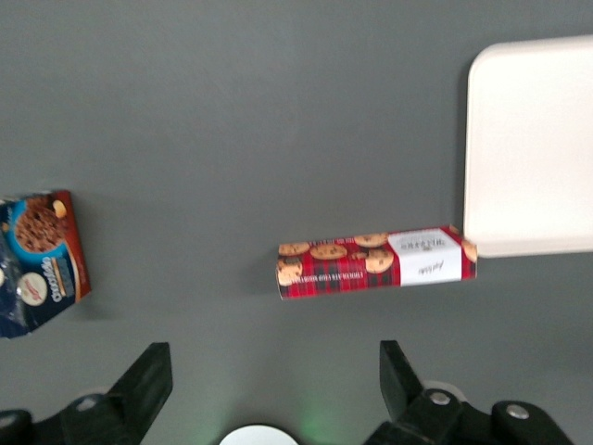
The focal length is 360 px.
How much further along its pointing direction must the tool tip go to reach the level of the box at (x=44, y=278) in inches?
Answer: 11.0 inches
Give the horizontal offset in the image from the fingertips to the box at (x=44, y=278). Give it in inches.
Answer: 12.1 inches left
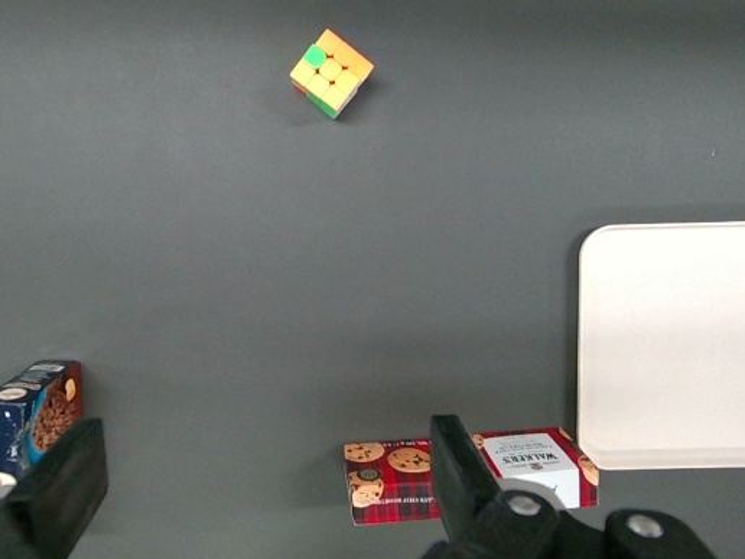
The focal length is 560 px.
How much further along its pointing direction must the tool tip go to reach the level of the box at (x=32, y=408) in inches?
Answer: 12.9 inches
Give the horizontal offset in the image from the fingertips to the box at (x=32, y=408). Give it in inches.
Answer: 9.3 inches left
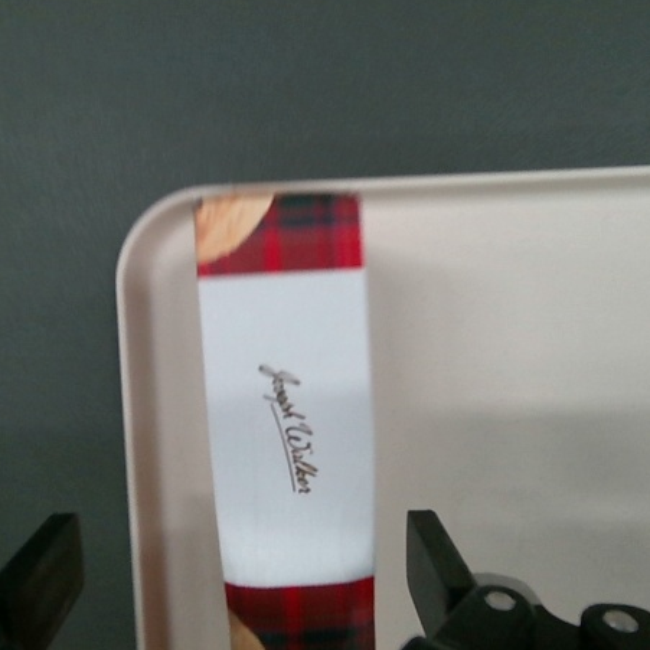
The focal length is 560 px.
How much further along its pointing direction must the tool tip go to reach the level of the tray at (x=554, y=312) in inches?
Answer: 2.0 inches
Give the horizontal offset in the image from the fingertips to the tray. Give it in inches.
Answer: 4.5 inches right
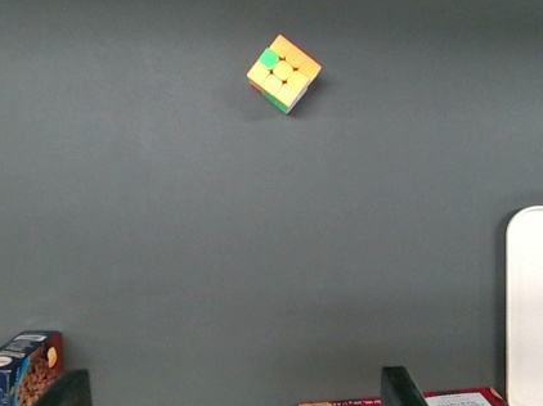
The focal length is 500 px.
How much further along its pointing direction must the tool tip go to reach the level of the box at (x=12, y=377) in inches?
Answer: 12.3 inches
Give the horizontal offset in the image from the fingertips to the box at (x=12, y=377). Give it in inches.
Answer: 9.6 inches left
